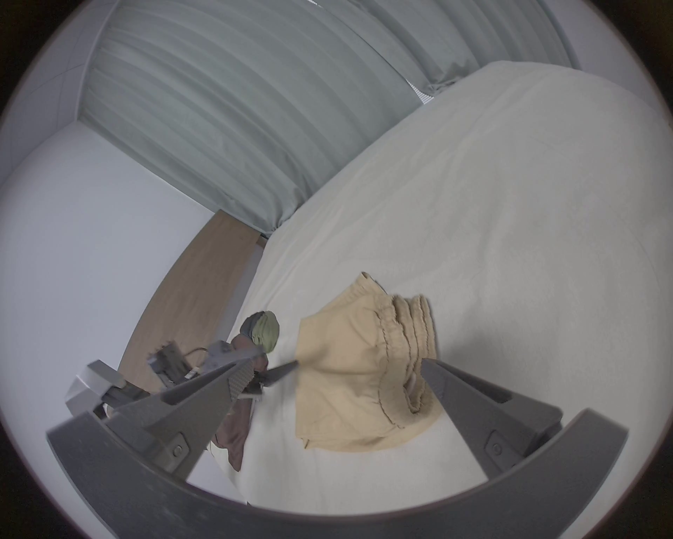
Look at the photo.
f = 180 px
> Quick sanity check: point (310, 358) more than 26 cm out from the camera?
Yes.
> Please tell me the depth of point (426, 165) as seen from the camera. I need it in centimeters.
Around 40.3 cm.
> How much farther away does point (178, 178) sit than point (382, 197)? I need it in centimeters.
51.2 cm.
